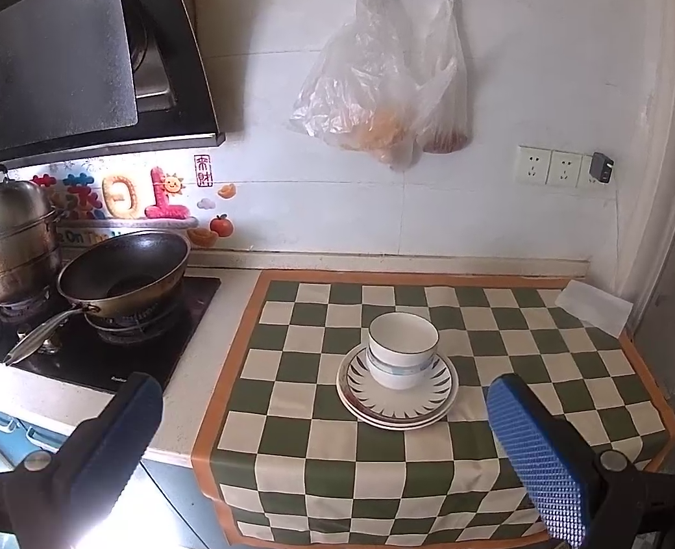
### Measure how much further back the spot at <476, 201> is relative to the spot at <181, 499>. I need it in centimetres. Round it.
22 centimetres

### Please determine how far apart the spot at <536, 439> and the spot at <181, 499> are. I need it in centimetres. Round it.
82 centimetres

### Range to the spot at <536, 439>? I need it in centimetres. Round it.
9 centimetres

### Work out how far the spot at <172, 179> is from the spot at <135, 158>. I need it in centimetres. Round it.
12 centimetres

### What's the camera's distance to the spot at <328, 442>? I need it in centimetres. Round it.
60 centimetres

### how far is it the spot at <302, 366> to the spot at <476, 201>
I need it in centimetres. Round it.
56 centimetres

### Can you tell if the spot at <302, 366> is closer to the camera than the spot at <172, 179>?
Yep

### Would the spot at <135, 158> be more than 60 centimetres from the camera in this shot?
Yep

